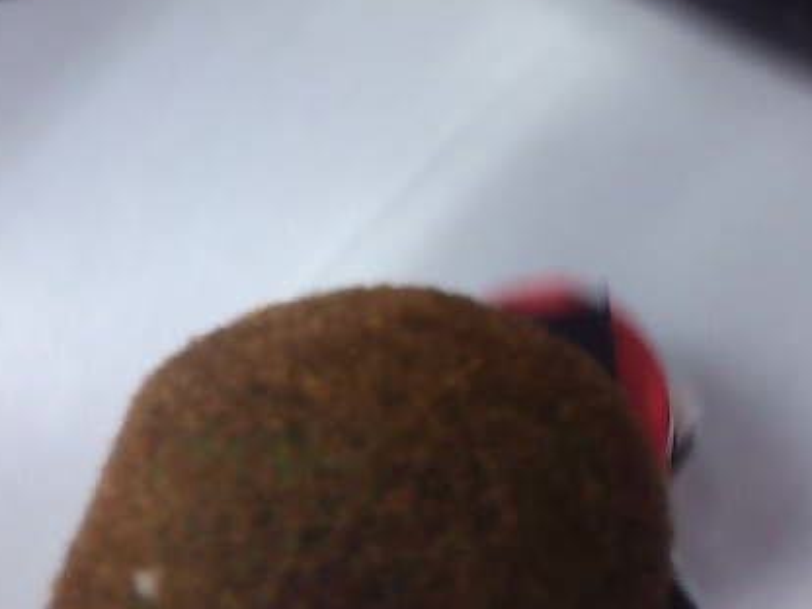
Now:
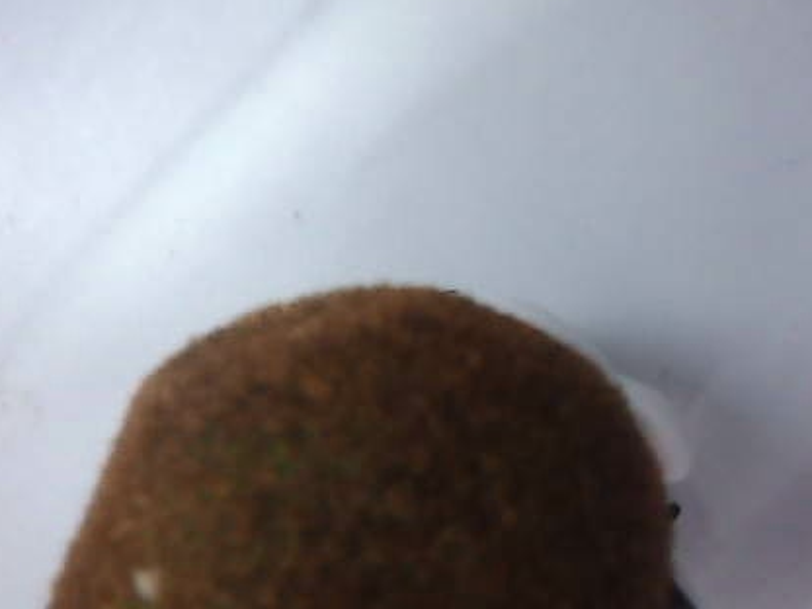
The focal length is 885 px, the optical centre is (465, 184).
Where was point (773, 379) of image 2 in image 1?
[750, 376]
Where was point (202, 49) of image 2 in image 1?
[340, 163]
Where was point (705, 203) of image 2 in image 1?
[696, 258]
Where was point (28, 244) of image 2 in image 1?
[202, 300]
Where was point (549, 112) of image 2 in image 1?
[587, 200]
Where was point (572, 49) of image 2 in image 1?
[602, 159]
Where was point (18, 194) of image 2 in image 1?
[197, 264]
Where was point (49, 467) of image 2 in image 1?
hidden
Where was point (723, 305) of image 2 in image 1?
[712, 326]
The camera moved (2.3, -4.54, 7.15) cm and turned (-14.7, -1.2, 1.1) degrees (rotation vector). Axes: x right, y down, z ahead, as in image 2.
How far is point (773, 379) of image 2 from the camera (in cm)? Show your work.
Same point in image 1: (750, 376)
Lens distortion: small
With the camera's turn undone = (750, 376) rotated by (14.7, 1.2, -1.1) degrees = (766, 141)
Parallax in y = 141 - 379 = -238 px
Pixels from centre = 141 - 184 = -43 px
Depth = (focal length * move down - pixels from centre * move ahead) / parallax = (885 * (-4.54) - (-43) * 7.15) / (-238) = (-4017.9 - (-307.45)) / (-238) = -3710.45 / (-238) = 15.6 cm
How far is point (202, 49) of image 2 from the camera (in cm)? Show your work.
Same point in image 1: (340, 163)
Lens distortion: small
With the camera's turn undone = (340, 163) rotated by (14.7, 1.2, -1.1) degrees = (352, -68)
Parallax in x = 352 - 202 = 150 px
Pixels from centre = 352 - 465 = -113 px
Depth = (focal length * move right - pixels from centre * move ahead) / parallax = (885 * 2.3 - (-113) * 7.15) / 150 = (2035.5 - (-807.95)) / 150 = 2843.45 / 150 = 19.0 cm
